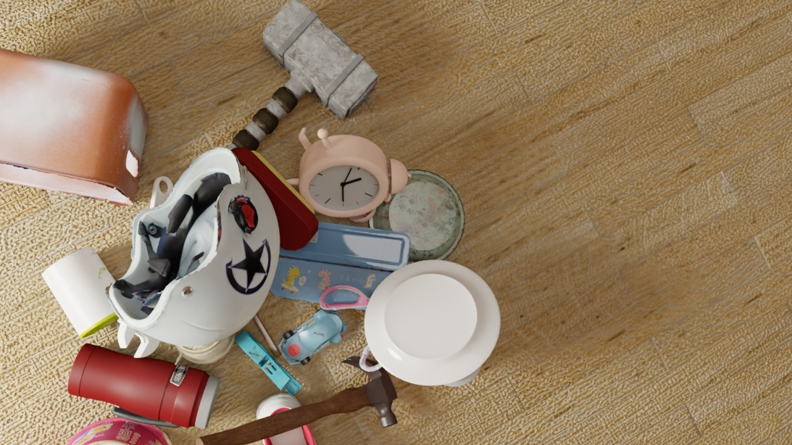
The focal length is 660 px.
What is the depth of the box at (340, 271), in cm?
100.9
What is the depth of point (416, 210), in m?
1.03
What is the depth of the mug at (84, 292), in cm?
95.5
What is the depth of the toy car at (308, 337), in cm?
102.0
